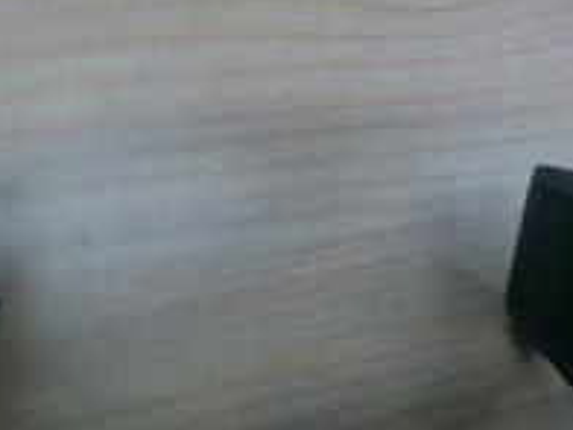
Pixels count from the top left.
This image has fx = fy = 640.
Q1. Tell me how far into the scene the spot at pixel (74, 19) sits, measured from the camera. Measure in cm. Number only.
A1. 12.2

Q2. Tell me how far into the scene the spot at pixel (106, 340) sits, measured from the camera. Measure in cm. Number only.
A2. 10.0

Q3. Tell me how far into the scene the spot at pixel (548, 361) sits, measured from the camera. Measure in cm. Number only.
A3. 10.0

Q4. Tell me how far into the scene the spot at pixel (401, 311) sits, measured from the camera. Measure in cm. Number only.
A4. 10.7

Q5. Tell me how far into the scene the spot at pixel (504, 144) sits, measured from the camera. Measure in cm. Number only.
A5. 12.2

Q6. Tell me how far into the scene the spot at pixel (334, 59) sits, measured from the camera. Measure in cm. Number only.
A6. 12.5

